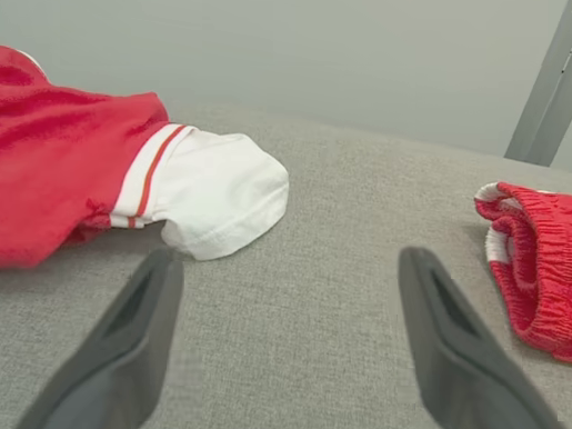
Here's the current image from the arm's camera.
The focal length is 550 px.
camera depth of the spot at pixel (387, 413) (cm): 23.7
camera depth of the spot at pixel (374, 158) (cm): 45.4
camera depth of the spot at pixel (490, 398) (cm): 7.3
camera depth of the spot at pixel (237, 291) (cm): 28.4
